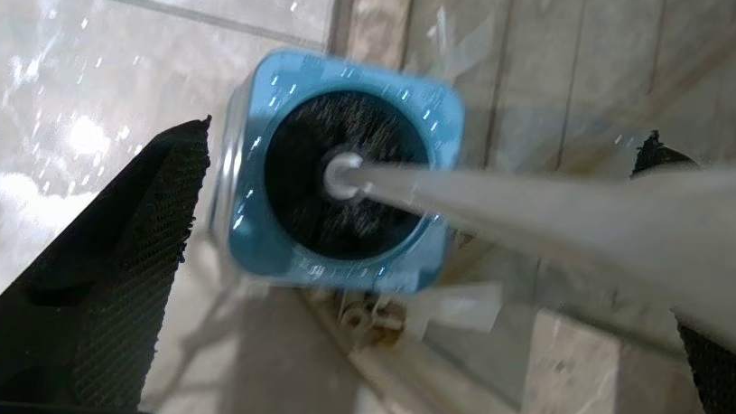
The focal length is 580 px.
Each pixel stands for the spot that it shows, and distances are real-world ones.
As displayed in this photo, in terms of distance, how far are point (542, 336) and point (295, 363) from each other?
0.888 feet

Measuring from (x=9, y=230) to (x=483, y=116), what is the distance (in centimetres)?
34.5

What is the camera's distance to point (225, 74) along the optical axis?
409 millimetres

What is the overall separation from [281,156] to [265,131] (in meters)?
0.01

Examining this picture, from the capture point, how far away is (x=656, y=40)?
1.660 feet

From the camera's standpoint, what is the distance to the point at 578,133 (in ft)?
1.59

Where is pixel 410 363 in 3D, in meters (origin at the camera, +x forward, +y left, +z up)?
(0.348, -0.025, -0.092)

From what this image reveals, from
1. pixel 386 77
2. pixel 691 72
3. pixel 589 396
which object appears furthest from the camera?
pixel 691 72

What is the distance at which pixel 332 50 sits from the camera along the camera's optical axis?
0.42m

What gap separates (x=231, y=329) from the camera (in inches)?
16.75

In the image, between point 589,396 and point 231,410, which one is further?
point 231,410

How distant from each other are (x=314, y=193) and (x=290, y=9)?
0.21m

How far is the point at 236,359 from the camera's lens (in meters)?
0.43

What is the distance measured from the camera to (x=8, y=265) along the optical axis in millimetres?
372

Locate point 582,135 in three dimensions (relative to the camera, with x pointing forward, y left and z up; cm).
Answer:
(48.8, -18.1, 6.1)

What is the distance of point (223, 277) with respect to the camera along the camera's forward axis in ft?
1.38

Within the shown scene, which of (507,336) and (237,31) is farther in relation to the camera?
(237,31)

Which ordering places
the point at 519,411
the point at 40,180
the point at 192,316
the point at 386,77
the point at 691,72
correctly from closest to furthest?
1. the point at 519,411
2. the point at 386,77
3. the point at 40,180
4. the point at 192,316
5. the point at 691,72

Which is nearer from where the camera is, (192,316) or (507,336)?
(507,336)

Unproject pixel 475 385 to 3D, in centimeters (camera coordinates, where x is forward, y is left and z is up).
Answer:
(26.0, -4.7, -7.9)

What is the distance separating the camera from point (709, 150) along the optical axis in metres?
0.54

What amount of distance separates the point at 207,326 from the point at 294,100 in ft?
0.75

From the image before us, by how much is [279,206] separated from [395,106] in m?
0.07
